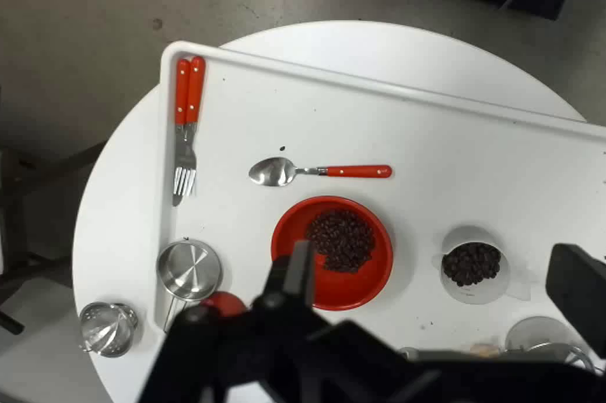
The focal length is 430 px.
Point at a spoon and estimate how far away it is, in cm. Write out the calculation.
Pixel: (275, 170)
Edge pixels: (249, 171), (392, 171)
Size in pixels = 392 − 249 = 143 px
Real size ≈ 20.9 cm
Distance = focal length × real size ÷ size in pixels = 430 × 20.9 ÷ 143 = 62.8 cm
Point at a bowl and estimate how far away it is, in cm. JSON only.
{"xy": [344, 290], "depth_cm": 63.2}
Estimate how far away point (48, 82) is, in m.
1.580
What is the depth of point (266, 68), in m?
0.562
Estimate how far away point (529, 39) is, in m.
1.175
